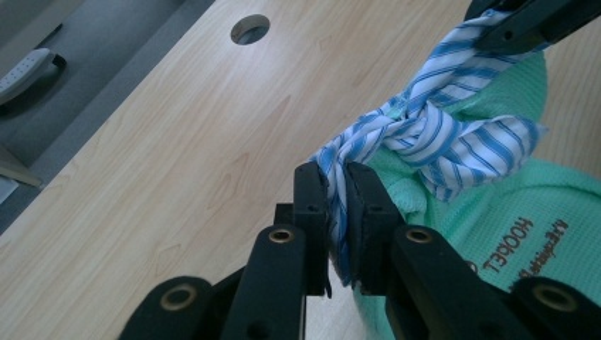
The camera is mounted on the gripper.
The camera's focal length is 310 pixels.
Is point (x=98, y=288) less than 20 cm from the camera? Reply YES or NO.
NO.
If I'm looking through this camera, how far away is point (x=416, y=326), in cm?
Roughly 6.2 cm.
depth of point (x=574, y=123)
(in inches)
Roughly 8.9 in.
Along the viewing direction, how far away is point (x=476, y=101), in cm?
Roughly 11.1 cm.
